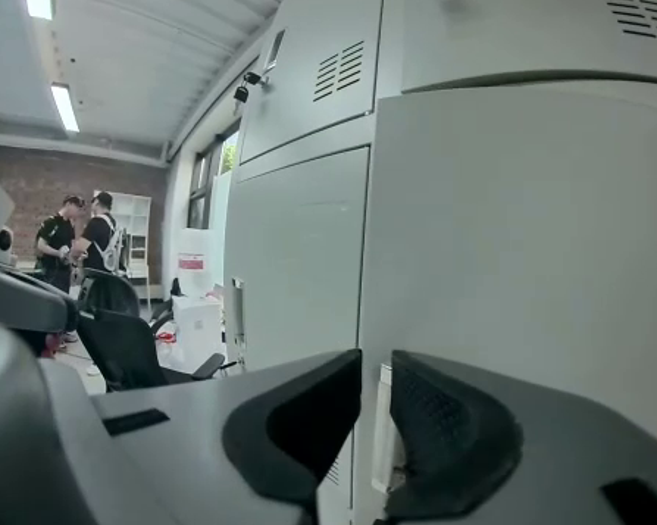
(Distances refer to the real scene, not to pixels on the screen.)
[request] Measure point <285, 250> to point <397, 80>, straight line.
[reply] 0.199m or so.
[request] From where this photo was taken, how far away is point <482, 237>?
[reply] Approximately 0.106m.
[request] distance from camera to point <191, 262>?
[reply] Point <191, 262> sits about 1.454m away.
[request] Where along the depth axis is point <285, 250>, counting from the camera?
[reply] Estimated at 0.247m.
